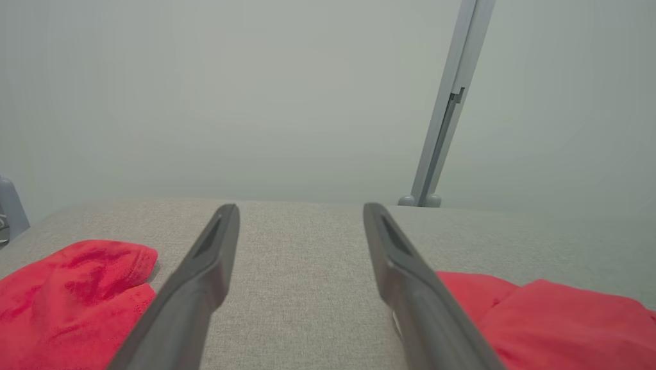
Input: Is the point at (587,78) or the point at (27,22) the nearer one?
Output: The point at (27,22).
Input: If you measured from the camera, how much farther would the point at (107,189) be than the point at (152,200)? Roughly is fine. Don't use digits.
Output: Twenty-six centimetres.
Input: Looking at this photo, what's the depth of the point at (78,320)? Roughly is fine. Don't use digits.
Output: Nineteen centimetres.
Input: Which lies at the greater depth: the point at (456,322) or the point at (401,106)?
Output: The point at (401,106).
